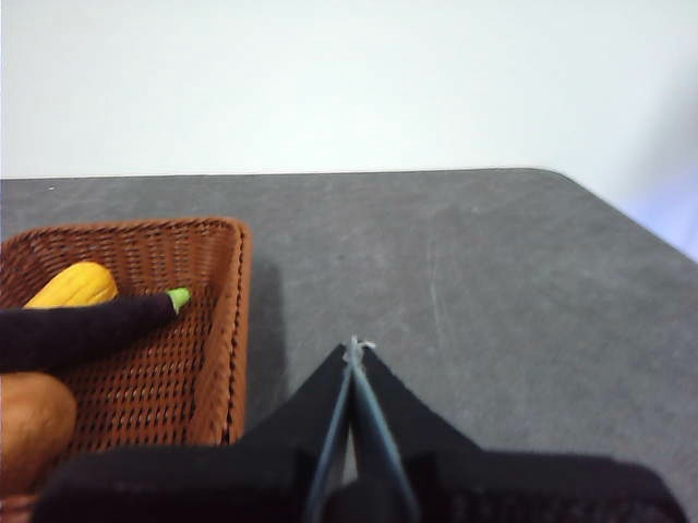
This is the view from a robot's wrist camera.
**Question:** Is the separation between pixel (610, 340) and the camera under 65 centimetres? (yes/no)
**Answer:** yes

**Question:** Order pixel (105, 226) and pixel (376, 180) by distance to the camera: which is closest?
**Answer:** pixel (105, 226)

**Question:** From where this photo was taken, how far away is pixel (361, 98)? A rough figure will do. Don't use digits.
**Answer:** sixty-nine centimetres

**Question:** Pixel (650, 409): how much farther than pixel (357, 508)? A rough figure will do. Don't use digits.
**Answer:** twenty-five centimetres

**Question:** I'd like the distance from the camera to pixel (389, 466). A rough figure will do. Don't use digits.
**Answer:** eight centimetres

